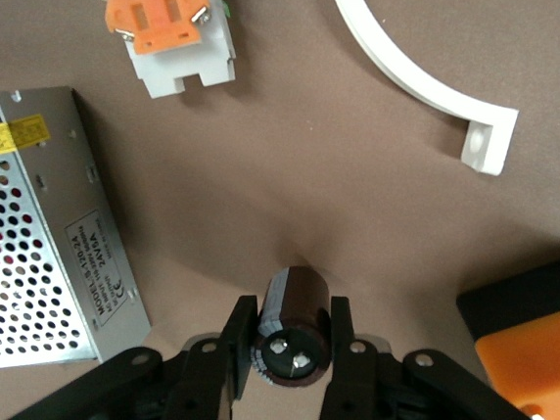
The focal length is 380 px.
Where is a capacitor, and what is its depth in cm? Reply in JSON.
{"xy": [290, 353], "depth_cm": 13.4}
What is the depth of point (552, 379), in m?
0.123
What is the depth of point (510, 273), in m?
0.176
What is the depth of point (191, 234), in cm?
18.0
